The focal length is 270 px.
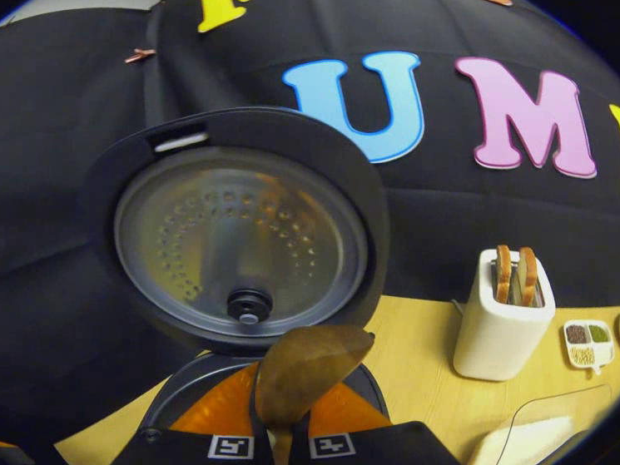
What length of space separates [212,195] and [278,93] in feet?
1.698

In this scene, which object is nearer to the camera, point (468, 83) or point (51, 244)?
point (468, 83)

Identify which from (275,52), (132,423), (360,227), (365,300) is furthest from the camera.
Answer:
(275,52)

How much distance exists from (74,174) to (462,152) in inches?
46.04

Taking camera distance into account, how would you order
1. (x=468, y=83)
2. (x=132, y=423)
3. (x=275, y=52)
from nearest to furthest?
(x=132, y=423), (x=468, y=83), (x=275, y=52)

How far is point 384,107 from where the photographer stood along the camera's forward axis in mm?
516

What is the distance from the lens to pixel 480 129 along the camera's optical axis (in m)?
0.450

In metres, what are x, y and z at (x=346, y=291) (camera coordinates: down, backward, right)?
(0.057, -0.224, 0.032)

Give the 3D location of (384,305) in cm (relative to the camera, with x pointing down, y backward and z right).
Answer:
(18.6, -57.1, 17.5)

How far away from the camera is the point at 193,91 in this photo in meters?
0.565

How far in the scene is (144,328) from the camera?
92.2cm

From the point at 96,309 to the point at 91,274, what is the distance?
168mm

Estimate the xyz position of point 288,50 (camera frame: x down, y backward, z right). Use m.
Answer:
(-0.508, -0.505, -0.034)

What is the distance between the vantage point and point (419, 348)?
0.424 meters

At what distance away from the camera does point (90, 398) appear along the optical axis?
594mm

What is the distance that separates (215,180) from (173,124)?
0.056 meters

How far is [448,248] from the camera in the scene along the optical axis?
0.569 m

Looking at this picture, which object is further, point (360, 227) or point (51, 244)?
point (51, 244)

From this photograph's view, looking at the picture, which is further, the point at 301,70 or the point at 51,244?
the point at 51,244

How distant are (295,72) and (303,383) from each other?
67.1 centimetres

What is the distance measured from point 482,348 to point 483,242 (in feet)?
1.051

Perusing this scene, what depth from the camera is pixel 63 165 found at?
1.958ft

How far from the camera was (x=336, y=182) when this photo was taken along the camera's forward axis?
155mm
